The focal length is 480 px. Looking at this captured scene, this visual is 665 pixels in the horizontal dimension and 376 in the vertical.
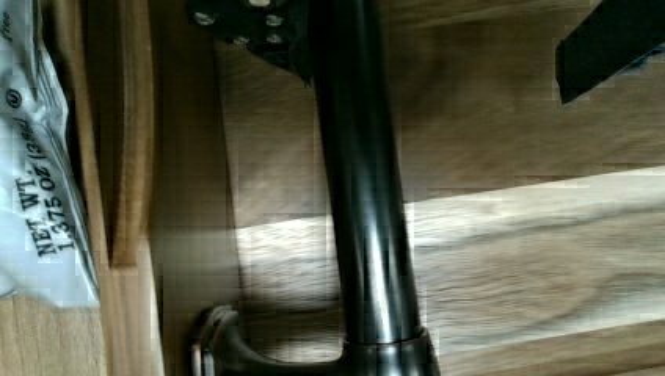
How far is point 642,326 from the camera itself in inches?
8.10

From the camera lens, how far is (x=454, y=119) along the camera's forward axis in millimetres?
206

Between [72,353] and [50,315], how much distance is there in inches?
0.69

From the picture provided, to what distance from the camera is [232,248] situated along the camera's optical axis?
7.50 inches

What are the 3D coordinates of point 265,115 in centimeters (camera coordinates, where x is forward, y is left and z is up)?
(20.3, 3.1, 2.9)

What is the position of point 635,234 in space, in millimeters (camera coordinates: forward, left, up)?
(207, -126, -22)

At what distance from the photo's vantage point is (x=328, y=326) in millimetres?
200

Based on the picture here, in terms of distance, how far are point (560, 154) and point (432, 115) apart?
5.7cm

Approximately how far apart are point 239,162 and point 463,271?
0.343 feet

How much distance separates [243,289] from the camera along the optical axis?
0.653 feet

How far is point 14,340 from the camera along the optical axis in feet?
0.641

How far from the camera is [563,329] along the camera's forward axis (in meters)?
0.204

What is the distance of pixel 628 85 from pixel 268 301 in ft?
0.589

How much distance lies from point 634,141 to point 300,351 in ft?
0.550

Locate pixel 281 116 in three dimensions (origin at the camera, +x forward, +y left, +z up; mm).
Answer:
(203, 24, 28)

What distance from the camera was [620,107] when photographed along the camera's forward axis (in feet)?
0.687

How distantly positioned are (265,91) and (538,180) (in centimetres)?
12.2

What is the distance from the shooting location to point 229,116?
0.663 feet
